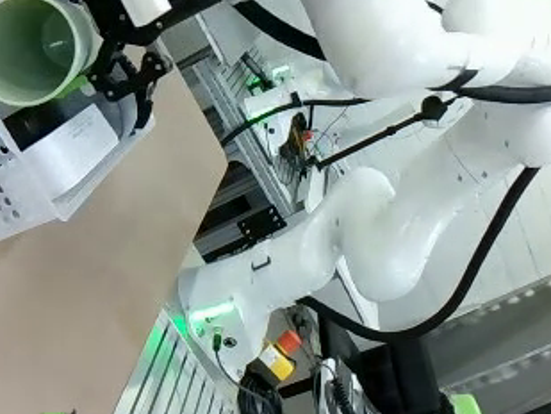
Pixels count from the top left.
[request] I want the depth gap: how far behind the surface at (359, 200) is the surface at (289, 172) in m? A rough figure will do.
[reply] 1.4
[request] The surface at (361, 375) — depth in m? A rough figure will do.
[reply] 2.9
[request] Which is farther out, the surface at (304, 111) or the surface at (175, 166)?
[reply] surface at (304, 111)
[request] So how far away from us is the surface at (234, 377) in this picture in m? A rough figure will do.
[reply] 1.1
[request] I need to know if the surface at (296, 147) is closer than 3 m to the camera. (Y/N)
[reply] Y
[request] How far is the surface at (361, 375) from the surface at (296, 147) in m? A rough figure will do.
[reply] 1.1
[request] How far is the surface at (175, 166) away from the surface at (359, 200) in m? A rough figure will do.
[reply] 0.3
